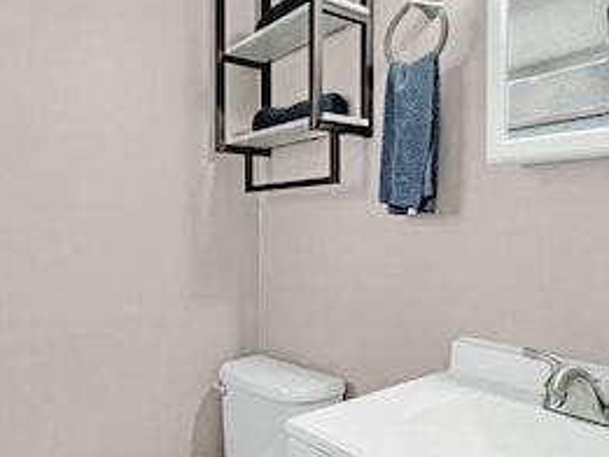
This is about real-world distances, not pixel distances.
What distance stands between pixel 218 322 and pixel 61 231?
0.55m

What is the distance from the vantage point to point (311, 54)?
1.31 metres

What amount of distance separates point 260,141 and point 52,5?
2.13 feet

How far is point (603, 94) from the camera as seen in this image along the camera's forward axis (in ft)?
3.11

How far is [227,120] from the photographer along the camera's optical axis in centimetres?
175

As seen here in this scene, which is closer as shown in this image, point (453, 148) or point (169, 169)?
point (453, 148)

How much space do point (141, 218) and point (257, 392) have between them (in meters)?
0.60

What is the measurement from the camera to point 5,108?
1372 millimetres

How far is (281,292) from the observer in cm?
172

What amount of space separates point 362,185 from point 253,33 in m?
0.64

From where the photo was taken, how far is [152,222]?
63.0 inches

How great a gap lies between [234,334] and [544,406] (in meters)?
1.04

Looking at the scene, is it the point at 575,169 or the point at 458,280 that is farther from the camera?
the point at 458,280

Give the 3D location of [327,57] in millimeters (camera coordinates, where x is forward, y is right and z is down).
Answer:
(1565, 69, -497)

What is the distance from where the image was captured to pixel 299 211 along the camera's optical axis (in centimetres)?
165

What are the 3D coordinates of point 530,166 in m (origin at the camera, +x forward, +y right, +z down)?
(1.08, 0.45, -0.12)

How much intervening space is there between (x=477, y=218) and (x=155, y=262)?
935 millimetres

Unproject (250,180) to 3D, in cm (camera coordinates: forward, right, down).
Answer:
(180, -18, -16)

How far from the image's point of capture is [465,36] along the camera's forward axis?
1.19 metres

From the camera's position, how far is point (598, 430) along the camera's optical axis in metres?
0.89

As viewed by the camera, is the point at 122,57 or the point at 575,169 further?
the point at 122,57

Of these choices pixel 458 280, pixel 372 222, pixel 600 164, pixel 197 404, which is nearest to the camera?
pixel 600 164

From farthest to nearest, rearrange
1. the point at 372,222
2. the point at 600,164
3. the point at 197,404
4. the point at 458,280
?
the point at 197,404
the point at 372,222
the point at 458,280
the point at 600,164
